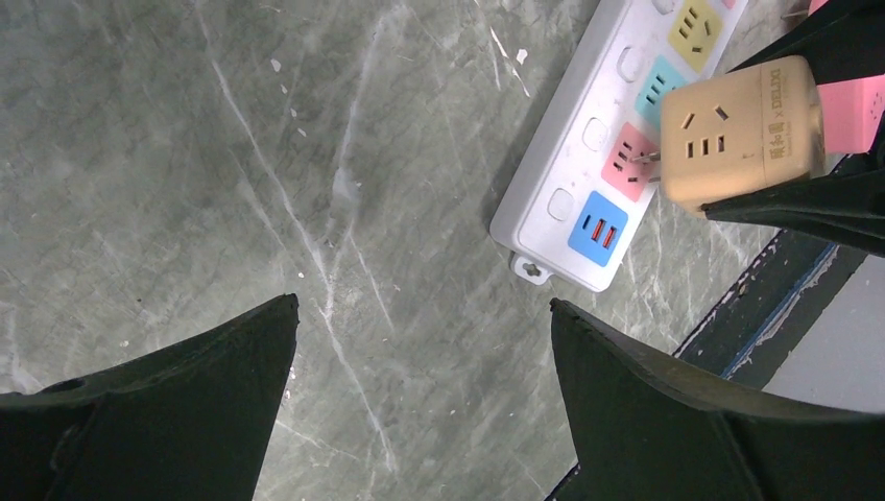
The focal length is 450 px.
<question>Measuring the gap starting at the gripper and ending at the pink adapter at pixel (853, 99), which direction would the ruler point, from the camera's view, left or right?</question>
<answer>Right</answer>
<question>If someone looks at this photo as it is, which side, left or right, should they search for the power strip at pixel (579, 193)?</question>
<answer>Right</answer>
<question>A bar sliding in from the right side of the image would reach which one last, the plug at pixel (742, 136) or the power strip at pixel (579, 193)?</question>
<answer>The power strip</answer>
<question>In a y-up frame laid over the photo, is the y component of the offset vector from the power strip at pixel (579, 193) toward the pink adapter at pixel (853, 99) positive or negative?</question>
<answer>Positive</answer>
<question>After exchanging the positions of the pink adapter at pixel (853, 99) and the plug at pixel (742, 136), would the camera see the plug at pixel (742, 136) as the more distant of the two?</question>
<answer>Yes</answer>
<question>With respect to the pink adapter at pixel (853, 99), does a leftward slide of the gripper in the camera image move it toward it or away from it?</question>
<answer>Away from it</answer>
